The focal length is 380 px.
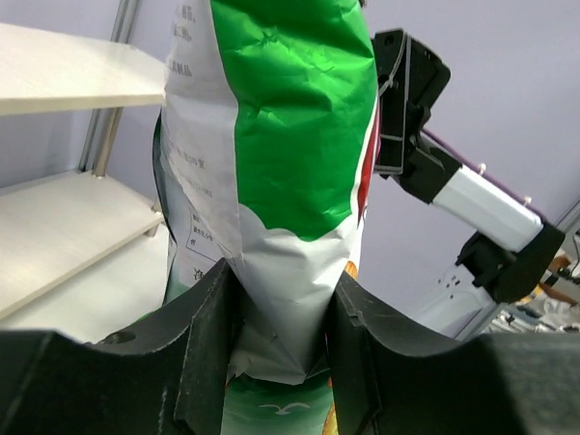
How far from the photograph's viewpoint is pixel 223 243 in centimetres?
10.4

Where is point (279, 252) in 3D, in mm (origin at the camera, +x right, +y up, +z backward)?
(-3, -9, -98)

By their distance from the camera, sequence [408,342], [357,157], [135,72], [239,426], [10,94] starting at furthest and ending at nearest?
[135,72], [10,94], [239,426], [357,157], [408,342]

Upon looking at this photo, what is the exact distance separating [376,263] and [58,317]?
0.655 meters

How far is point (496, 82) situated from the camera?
71.7 cm

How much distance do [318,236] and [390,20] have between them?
74.8cm

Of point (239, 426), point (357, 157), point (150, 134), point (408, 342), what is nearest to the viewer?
point (408, 342)

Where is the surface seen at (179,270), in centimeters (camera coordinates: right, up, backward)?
(-4.3, -2.0, -14.4)

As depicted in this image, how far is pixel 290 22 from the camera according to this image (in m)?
0.085

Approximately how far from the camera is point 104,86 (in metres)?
0.464

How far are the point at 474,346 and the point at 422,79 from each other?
0.362 m

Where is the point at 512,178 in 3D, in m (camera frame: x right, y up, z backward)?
(0.452, 0.079, -0.761)

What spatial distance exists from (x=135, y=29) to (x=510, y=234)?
853 mm

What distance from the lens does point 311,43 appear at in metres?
0.087

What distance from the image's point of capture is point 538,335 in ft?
0.112

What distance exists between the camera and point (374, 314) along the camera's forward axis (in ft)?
0.297

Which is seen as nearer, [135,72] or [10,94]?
[10,94]

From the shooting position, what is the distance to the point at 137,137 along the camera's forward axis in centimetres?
92.3

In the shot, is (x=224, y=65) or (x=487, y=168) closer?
(x=224, y=65)

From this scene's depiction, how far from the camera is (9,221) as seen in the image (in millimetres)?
591

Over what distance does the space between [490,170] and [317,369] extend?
773mm

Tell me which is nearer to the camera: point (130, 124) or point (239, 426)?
point (239, 426)

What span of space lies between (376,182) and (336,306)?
762mm
